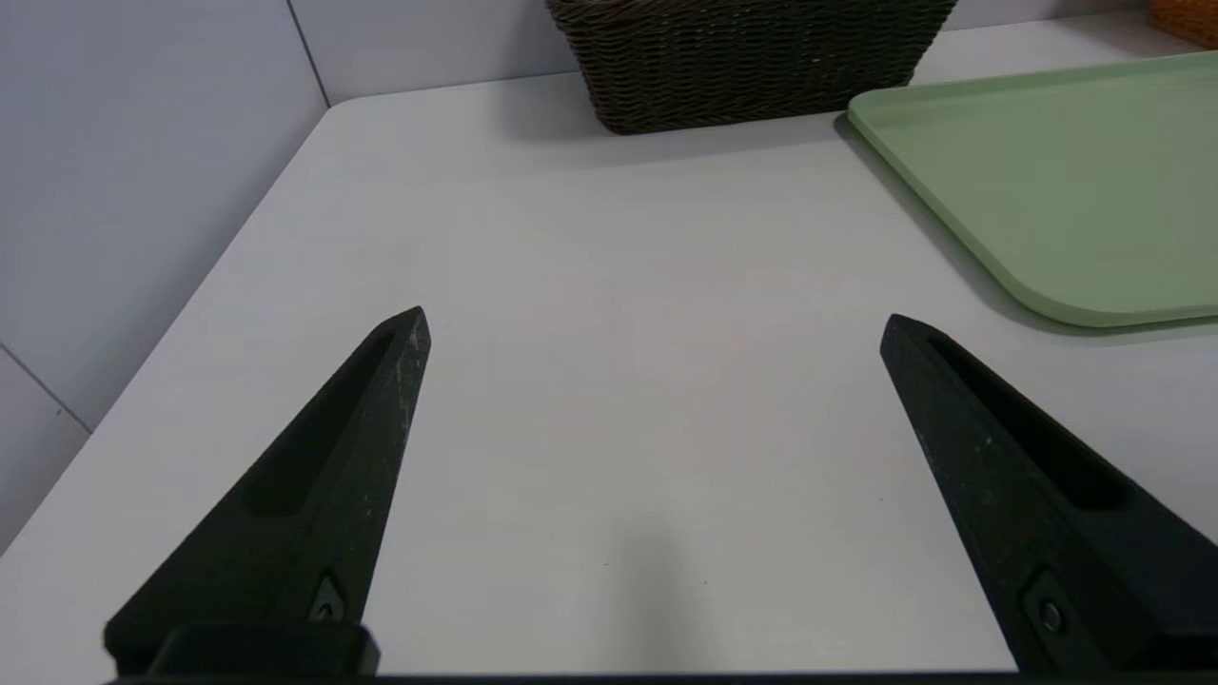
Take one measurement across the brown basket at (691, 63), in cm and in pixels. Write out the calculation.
True size ≈ 24.1 cm
Opposite edges: (580, 67), (913, 67)
Size in the image = 913 − 580 = 333 px
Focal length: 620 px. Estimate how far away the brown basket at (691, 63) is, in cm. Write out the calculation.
Depth = focal length × true size / size in the image = 620 × 24.1 / 333 = 44.9 cm
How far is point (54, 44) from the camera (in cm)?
29.8
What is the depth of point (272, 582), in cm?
6.5
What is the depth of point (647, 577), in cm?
20.0
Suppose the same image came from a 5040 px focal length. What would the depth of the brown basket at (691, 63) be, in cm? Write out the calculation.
Depth = focal length × true size / size in the image = 5040 × 24.1 / 333 = 364.8 cm
